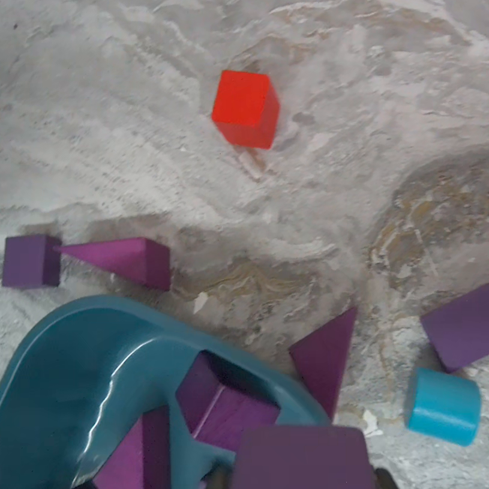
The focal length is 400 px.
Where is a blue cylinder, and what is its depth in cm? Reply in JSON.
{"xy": [445, 396], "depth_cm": 18.9}
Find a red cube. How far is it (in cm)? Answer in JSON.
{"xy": [245, 111], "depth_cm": 22.9}
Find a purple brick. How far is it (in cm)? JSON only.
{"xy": [481, 321], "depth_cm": 20.5}
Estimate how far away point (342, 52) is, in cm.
25.8
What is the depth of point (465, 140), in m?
0.235
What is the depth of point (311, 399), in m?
0.167
